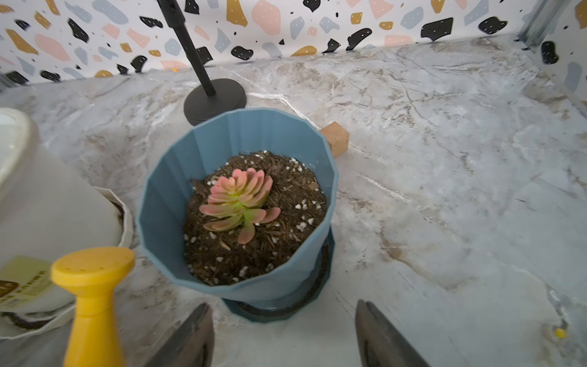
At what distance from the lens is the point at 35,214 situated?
0.604 ft

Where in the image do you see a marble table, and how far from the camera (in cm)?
(460,193), 26.9 cm

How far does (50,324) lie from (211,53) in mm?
494

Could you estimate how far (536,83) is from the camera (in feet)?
1.151

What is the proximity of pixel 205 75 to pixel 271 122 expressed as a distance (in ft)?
0.752

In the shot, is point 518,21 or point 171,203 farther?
point 518,21

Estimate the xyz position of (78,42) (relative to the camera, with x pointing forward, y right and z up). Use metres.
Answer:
(0.481, -0.468, 0.285)

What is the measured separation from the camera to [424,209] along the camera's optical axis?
26.4 cm

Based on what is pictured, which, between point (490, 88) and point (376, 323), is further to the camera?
point (490, 88)

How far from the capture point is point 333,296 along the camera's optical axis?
22.5cm

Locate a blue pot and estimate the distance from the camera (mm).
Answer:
[167, 207], 176 mm

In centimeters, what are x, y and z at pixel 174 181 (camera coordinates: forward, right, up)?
(18.7, -10.0, 0.1)

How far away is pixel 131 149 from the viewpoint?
1.217 feet

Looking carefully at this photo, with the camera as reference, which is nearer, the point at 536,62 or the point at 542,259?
the point at 542,259

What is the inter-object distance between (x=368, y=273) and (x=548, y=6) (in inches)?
21.43

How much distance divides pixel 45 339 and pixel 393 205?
39.8cm

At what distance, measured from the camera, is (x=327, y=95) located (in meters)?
0.389

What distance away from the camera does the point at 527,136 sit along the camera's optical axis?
0.302 meters

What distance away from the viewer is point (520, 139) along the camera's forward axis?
0.301 meters
